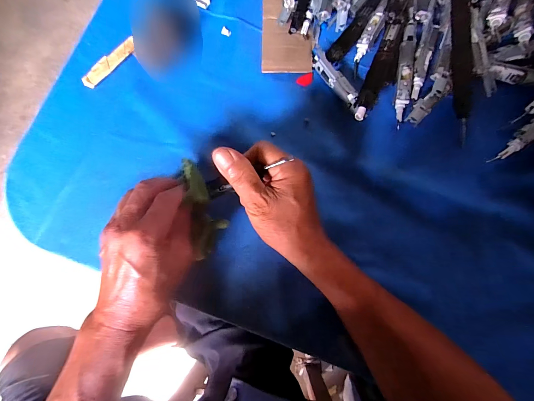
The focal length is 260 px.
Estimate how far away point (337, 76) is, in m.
0.326
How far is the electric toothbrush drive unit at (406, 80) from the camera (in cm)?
33.1
